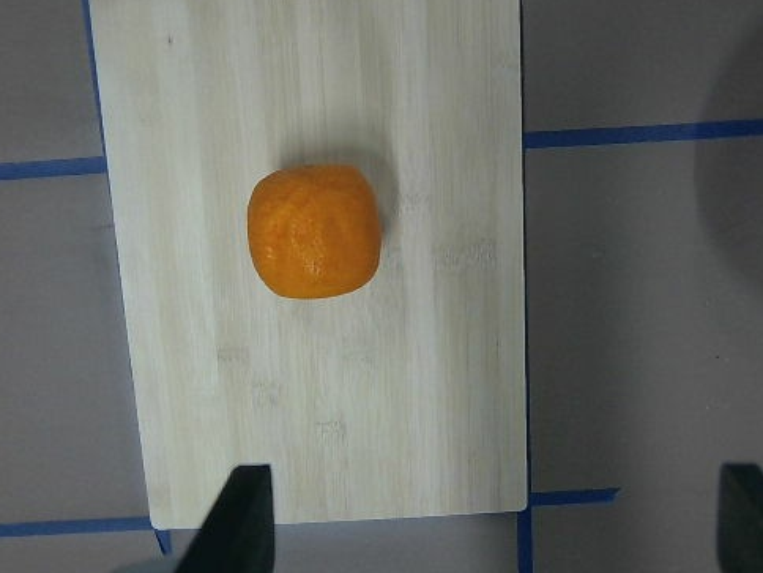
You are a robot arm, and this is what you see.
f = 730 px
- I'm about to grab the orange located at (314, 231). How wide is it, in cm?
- 7 centimetres
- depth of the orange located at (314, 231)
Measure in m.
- 0.36 metres
